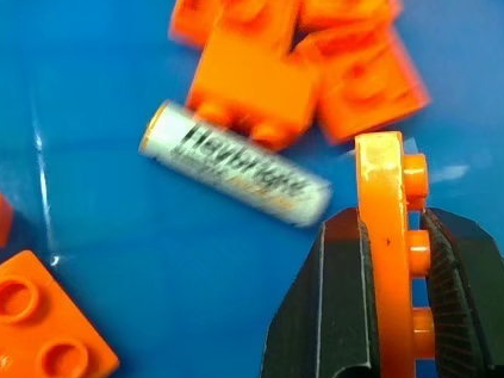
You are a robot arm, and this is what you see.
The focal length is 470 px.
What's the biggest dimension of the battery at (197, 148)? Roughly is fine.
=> Roughly 5 cm.
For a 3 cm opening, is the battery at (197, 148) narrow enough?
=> Yes
